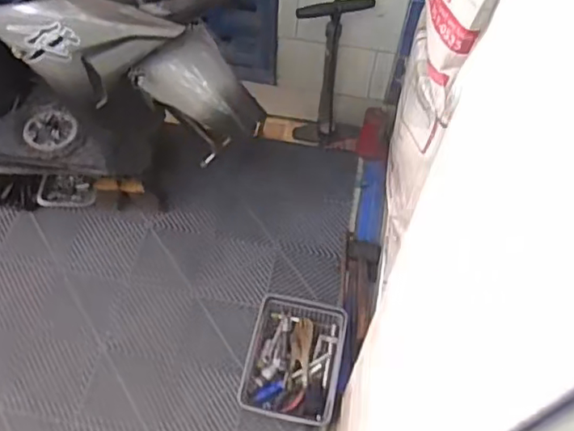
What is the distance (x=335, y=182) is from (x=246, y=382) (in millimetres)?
745

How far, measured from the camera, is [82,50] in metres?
1.128

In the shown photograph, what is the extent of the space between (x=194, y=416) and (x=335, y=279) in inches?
20.94

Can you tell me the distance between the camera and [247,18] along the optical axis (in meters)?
1.857

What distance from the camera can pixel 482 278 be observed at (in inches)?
41.72

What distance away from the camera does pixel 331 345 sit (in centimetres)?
153.7

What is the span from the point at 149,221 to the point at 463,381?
1.038m

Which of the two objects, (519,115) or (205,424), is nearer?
(519,115)

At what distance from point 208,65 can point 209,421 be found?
0.853 meters

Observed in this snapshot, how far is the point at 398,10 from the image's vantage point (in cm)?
165.9

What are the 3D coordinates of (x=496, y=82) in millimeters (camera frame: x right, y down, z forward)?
(353, -224, 996)

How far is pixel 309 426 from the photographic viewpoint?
1.454 m

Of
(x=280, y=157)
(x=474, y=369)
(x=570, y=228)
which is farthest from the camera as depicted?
(x=280, y=157)

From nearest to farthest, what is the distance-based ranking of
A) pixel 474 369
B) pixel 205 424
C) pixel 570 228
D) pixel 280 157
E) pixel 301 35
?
pixel 570 228 < pixel 474 369 < pixel 205 424 < pixel 301 35 < pixel 280 157

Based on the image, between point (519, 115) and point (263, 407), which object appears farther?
point (263, 407)

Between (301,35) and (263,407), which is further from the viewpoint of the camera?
(301,35)

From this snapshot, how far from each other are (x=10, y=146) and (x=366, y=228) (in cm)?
101.5

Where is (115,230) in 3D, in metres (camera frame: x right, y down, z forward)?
(-0.509, 0.046, 1.749)

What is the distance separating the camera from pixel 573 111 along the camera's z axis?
877 millimetres

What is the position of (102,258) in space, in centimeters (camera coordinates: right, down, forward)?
(-53.2, 12.3, 170.2)

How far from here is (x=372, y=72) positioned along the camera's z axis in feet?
5.985

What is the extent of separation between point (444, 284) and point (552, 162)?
33.0cm

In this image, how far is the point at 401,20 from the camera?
5.500 ft
